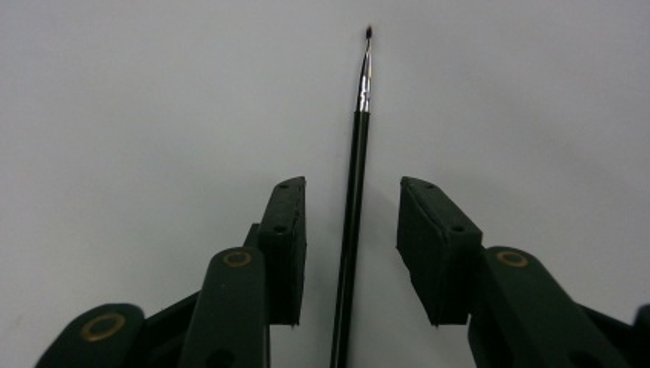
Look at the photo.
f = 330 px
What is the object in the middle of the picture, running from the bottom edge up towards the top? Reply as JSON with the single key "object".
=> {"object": "thin black brush"}
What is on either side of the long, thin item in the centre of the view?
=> your black gripper jaws
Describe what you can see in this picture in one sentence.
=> A thin brush with a black handle, a silver metal ferrule and a small dark tip is seen between two black gripper jaws against a plain light grey background.
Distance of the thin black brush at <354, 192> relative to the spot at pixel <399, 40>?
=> approx. 2.6in
